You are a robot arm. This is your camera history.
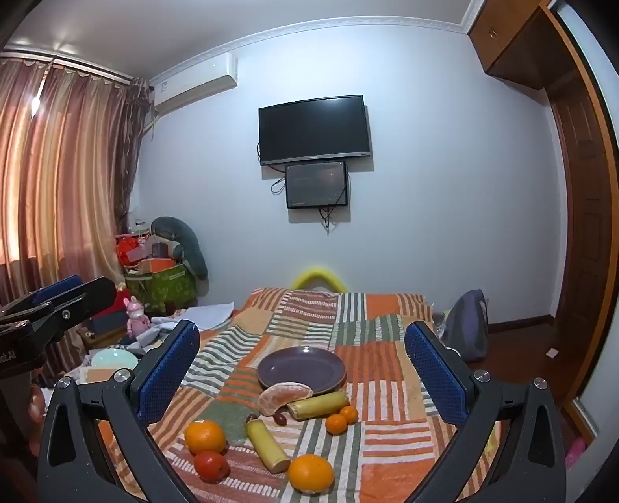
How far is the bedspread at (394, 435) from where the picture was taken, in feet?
1.0 feet
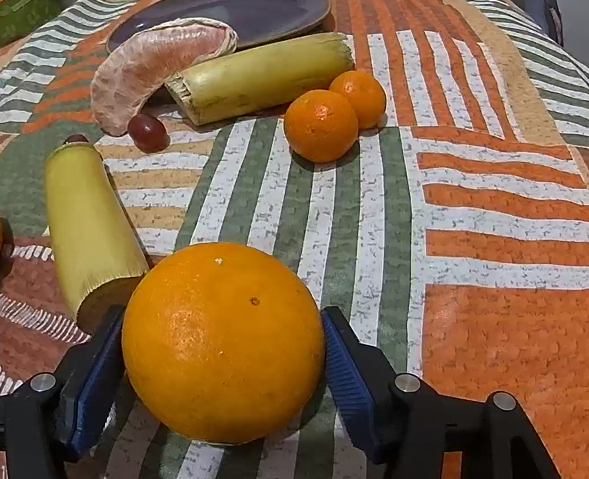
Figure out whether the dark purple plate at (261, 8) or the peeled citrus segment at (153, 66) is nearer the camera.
The peeled citrus segment
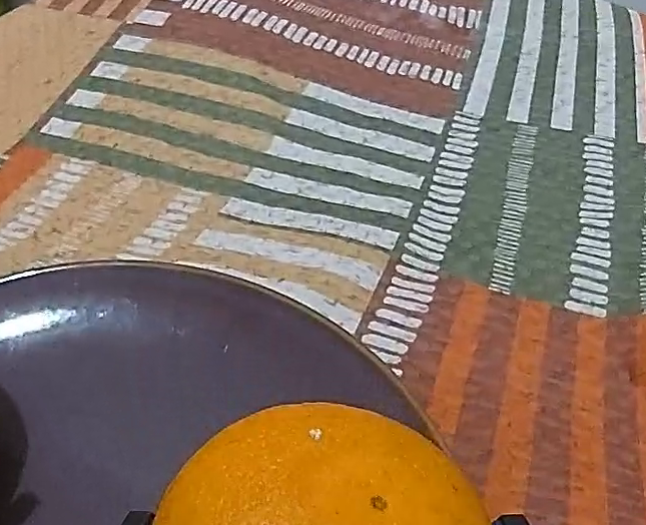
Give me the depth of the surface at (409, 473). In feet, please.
0.3 feet
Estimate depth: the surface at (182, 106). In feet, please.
1.0 feet
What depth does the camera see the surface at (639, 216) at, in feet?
0.8 feet
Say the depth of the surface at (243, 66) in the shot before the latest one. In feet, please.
0.6 feet
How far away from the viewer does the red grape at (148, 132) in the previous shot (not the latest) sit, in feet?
0.6 feet
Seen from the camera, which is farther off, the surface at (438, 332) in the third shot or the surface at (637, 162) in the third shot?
The surface at (637, 162) in the third shot
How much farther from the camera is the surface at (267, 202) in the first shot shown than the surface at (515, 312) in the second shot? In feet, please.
5.0 feet
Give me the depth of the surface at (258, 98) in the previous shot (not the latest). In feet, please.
0.6 feet
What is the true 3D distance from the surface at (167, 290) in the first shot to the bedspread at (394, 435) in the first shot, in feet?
5.4 feet
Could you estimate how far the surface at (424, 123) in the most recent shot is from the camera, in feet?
1.0 feet
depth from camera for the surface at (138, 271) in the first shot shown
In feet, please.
4.7 feet
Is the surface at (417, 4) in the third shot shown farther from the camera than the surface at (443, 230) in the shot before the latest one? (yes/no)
Yes
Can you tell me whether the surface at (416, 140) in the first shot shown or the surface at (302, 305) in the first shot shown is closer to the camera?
The surface at (302, 305) in the first shot shown
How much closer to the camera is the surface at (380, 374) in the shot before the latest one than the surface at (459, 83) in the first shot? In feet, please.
3.7 feet
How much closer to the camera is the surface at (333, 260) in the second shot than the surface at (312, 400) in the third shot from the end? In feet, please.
0.8 feet
